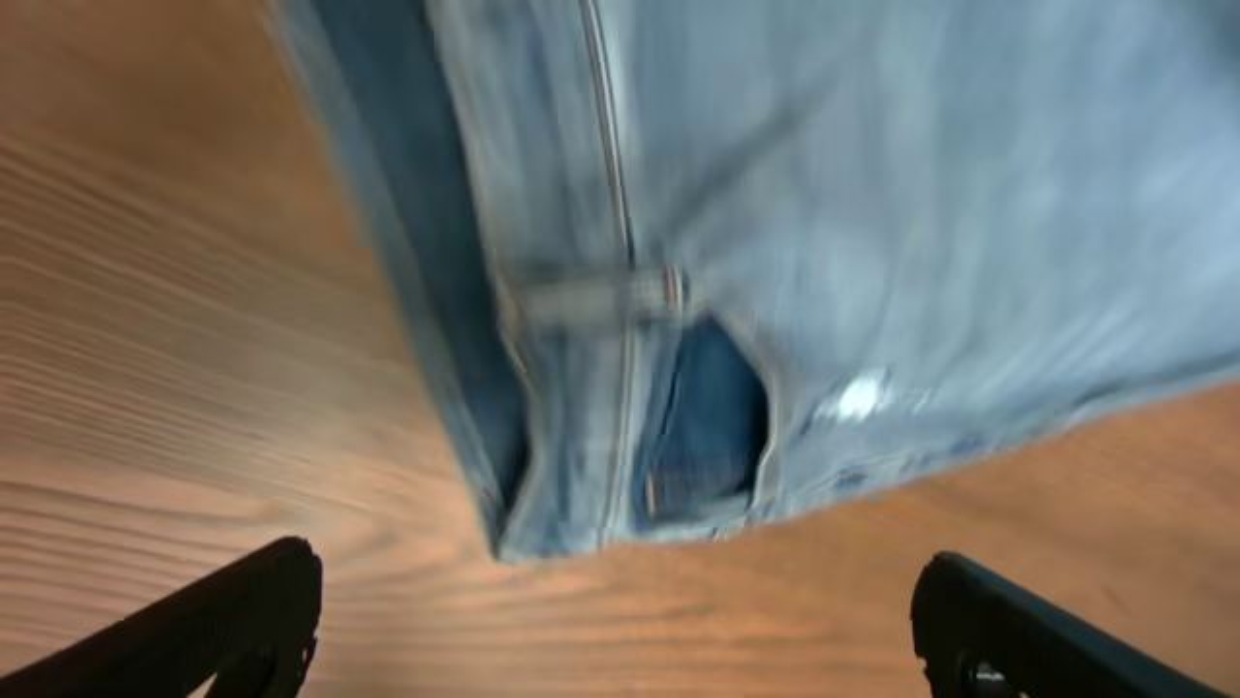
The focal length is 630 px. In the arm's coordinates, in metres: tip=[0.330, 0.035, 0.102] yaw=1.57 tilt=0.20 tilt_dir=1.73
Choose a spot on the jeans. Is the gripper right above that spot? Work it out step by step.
Jeans: pixel (806, 243)
Where the gripper would land: (547, 311)
Offset right in the picture ≈ 0.085 m
Offset up in the picture ≈ 0.018 m
Picture right, in the arm's axes = (cos(yaw), sin(yaw)) = (cos(1.57), sin(1.57)) = (0.001, 1.000)
Picture up, in the arm's axes = (-sin(yaw), cos(yaw)) = (-1.000, 0.001)
Move = offset right · picture right + offset up · picture up = 0.085 · (0.001, 1.000) + 0.018 · (-1.000, 0.001) = (-0.018, 0.085) m
Goal = tip + move = (0.330, 0.035) + (-0.018, 0.085) = (0.312, 0.120) m
Length of the move = √((-0.018)² + 0.085²) = 0.087 m
Lined up (within 0.02 m)? 0.087 ≥ 0.02, so no
